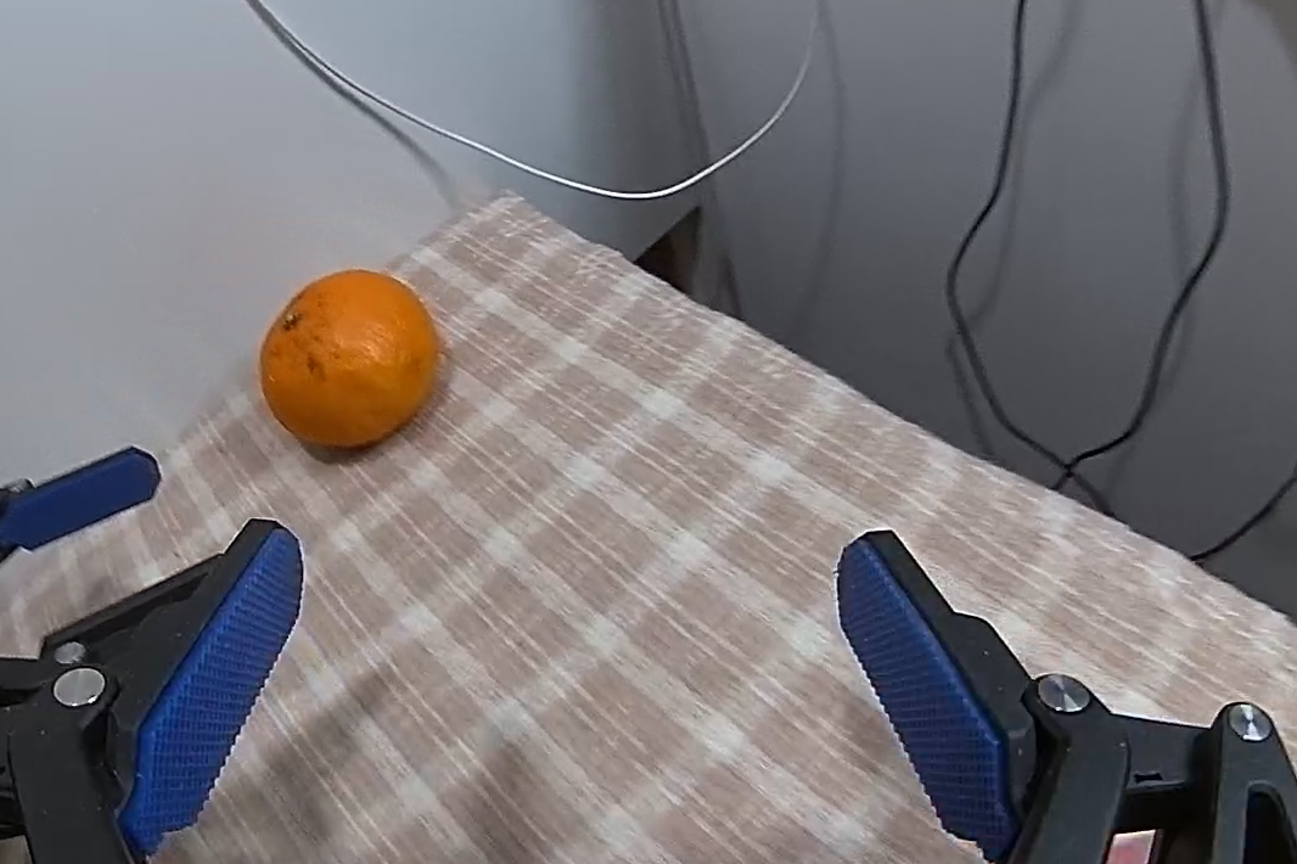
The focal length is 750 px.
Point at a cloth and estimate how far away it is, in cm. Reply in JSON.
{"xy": [568, 823], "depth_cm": 17.2}
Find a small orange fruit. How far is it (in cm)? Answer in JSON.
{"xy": [352, 351], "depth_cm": 25.7}
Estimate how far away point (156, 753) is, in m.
0.062
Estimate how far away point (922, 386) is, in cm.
47.1
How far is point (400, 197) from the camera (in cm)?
36.2
